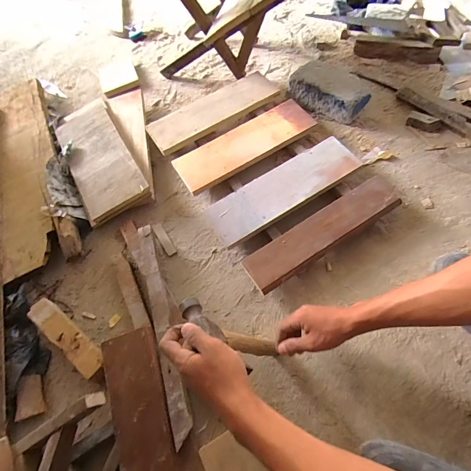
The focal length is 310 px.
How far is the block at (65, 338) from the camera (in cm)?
57.7
